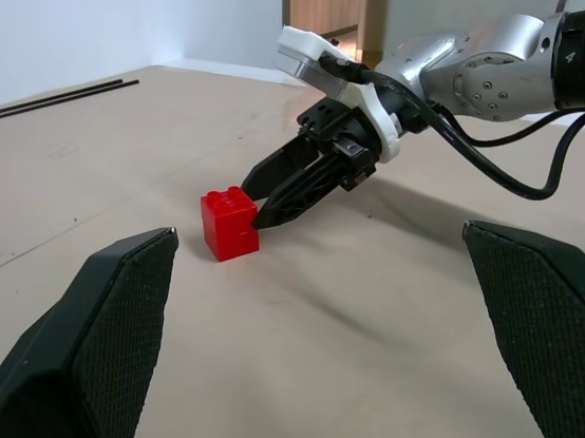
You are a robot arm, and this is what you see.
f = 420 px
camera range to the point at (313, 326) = 24cm
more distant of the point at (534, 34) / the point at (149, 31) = the point at (149, 31)
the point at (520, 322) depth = 8cm
